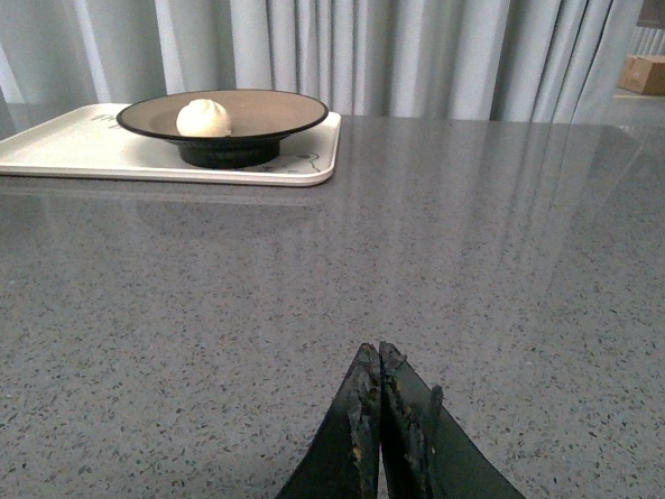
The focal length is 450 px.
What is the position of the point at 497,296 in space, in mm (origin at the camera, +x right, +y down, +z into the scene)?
(106, 31, 288)

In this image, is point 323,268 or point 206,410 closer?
point 206,410

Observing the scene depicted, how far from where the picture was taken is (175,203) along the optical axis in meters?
0.403

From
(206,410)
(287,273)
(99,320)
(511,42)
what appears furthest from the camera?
(511,42)

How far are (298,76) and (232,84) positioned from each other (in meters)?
0.115

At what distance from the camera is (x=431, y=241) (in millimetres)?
352

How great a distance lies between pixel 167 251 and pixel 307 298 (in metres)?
0.120

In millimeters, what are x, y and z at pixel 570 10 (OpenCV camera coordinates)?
(327, -329, 613)

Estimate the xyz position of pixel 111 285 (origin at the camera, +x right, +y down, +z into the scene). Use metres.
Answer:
(-0.144, 0.023, 0.288)

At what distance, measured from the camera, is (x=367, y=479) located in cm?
6.2

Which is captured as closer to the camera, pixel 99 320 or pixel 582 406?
pixel 582 406

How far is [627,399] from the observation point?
0.214 meters

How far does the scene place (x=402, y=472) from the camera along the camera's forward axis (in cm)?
7.6

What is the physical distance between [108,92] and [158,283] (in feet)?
1.762

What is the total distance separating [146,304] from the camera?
27.2cm

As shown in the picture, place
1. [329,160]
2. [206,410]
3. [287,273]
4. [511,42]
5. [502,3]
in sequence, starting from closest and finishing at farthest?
[206,410], [287,273], [329,160], [502,3], [511,42]

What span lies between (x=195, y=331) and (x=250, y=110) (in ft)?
1.337

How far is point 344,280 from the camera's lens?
30.0cm

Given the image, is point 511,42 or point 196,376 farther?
point 511,42

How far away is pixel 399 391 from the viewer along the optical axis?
0.262 ft

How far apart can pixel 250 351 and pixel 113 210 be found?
230mm

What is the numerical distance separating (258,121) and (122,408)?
0.430 m

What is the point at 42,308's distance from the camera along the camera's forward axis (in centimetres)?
26.5
